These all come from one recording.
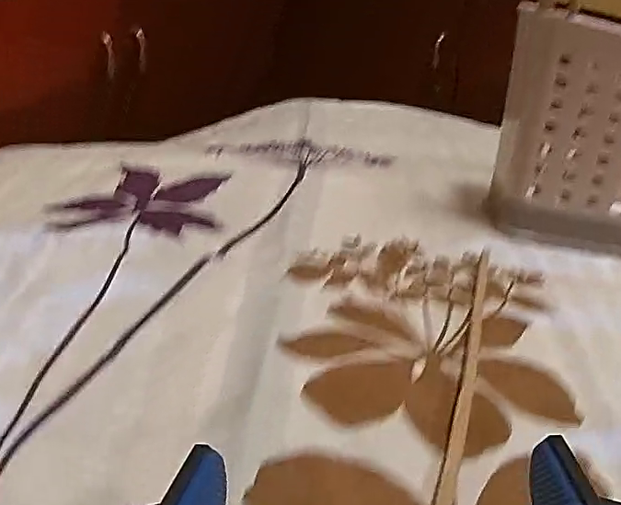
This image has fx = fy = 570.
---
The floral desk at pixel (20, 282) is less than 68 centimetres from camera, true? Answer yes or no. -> yes
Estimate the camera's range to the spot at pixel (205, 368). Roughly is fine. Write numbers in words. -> twenty-three centimetres
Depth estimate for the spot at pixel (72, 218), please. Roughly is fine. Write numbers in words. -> thirty-four centimetres
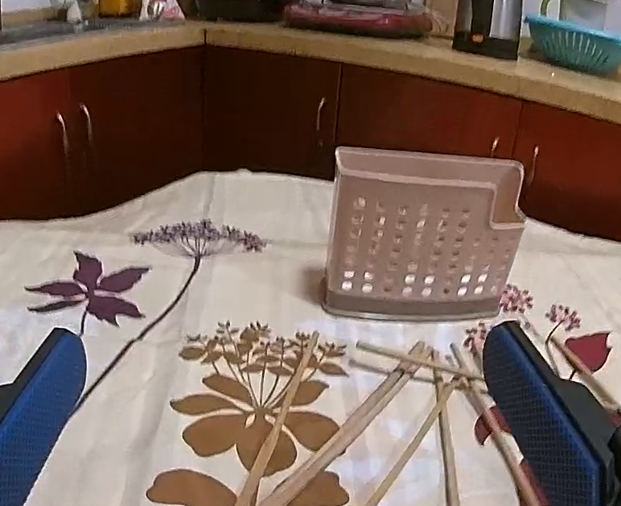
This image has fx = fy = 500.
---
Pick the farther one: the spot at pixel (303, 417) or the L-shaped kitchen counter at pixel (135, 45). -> the L-shaped kitchen counter at pixel (135, 45)
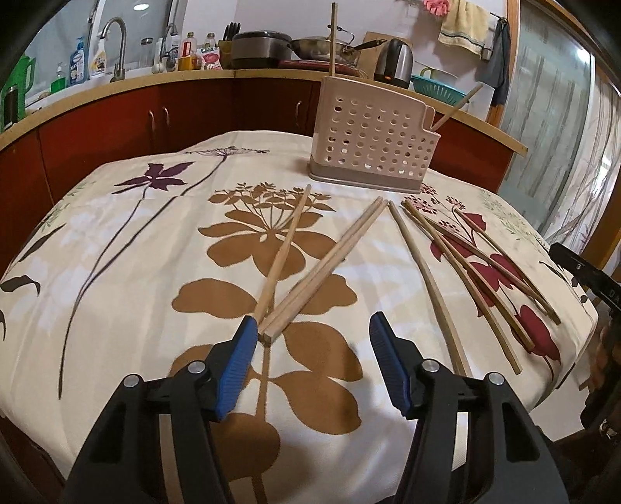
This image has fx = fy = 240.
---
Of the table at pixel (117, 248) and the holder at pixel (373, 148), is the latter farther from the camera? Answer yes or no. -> yes
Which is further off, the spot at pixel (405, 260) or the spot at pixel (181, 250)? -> the spot at pixel (405, 260)
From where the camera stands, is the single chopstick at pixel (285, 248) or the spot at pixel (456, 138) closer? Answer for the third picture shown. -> the single chopstick at pixel (285, 248)
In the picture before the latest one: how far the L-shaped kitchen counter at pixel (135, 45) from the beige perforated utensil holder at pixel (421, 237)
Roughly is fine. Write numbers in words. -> seventy-four centimetres
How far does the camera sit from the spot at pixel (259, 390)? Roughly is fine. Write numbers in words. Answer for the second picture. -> thirty-eight centimetres
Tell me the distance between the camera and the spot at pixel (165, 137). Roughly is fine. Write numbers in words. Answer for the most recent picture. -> sixty centimetres
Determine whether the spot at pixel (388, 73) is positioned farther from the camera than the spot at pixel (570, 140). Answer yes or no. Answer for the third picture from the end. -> yes
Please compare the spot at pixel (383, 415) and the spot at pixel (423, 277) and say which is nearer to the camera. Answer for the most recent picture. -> the spot at pixel (383, 415)
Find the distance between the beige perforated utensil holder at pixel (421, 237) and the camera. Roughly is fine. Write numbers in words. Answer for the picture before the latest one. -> forty-three centimetres
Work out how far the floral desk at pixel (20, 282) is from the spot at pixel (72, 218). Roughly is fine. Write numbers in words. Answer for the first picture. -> eight centimetres
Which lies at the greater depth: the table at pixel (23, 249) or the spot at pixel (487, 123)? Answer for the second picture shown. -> the spot at pixel (487, 123)
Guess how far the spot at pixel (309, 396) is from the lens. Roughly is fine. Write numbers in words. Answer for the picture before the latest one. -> thirty-eight centimetres
